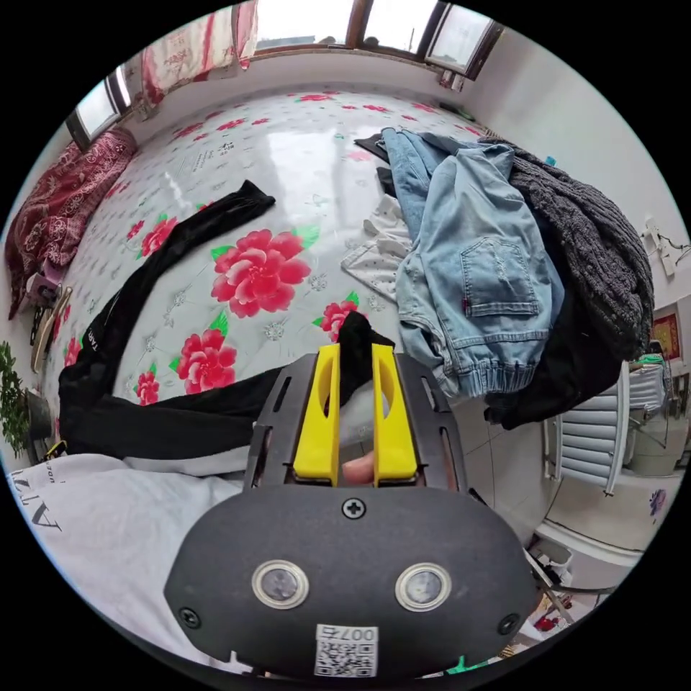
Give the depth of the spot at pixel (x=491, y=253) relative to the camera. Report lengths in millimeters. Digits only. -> 280
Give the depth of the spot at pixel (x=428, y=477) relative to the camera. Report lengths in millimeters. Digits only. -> 55
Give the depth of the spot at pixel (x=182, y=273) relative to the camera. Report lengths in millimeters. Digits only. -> 332
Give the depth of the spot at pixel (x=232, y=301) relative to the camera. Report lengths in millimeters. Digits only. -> 332
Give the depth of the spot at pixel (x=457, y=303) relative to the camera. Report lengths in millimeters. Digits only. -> 316
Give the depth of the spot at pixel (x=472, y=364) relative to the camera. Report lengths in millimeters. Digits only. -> 292
